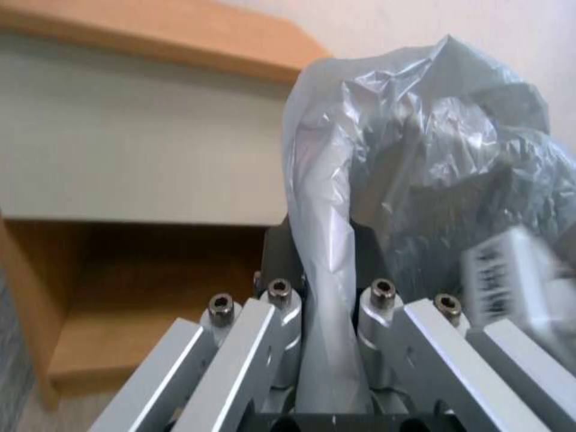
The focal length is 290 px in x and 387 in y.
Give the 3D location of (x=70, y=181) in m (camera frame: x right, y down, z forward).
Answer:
(-0.229, -0.026, 0.306)

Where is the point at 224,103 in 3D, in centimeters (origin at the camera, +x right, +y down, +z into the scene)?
(-6.7, -8.8, 30.9)

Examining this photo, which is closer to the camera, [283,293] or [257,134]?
[283,293]

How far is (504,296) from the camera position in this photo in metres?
0.116

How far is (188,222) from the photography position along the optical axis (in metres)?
0.364

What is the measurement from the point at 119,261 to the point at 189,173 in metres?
0.340

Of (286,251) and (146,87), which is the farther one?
(146,87)

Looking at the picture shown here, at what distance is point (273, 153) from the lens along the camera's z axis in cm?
34.9

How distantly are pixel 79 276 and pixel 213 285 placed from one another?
236 mm

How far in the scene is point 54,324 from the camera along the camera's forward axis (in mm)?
430

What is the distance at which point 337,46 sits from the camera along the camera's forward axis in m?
0.669

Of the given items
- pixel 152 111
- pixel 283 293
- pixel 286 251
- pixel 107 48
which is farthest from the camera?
pixel 152 111

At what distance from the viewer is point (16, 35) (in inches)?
9.45

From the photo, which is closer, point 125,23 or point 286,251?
point 286,251

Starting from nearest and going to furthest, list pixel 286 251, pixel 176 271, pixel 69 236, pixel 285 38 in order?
1. pixel 286 251
2. pixel 285 38
3. pixel 69 236
4. pixel 176 271

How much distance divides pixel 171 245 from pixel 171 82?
40.4 centimetres

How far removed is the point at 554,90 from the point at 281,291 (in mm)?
1191

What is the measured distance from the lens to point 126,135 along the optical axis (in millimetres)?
300

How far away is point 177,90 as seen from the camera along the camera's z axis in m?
0.293

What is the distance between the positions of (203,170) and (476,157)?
272mm

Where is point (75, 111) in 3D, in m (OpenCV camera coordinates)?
(-0.203, -0.074, 0.278)

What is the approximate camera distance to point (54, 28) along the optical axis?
0.238 m

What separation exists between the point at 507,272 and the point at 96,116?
13.21 inches
